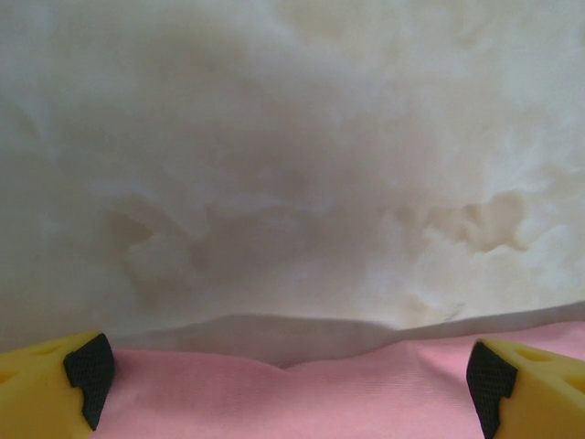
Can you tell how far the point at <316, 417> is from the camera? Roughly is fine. ~112 mm.
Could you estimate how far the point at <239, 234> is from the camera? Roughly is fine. ~110 mm.
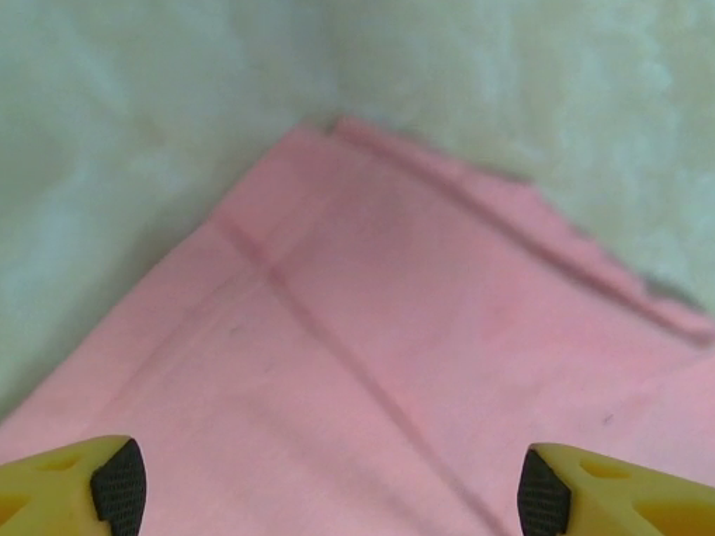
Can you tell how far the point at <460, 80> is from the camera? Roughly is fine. ~200 mm.
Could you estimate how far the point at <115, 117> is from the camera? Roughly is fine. ~148 mm.
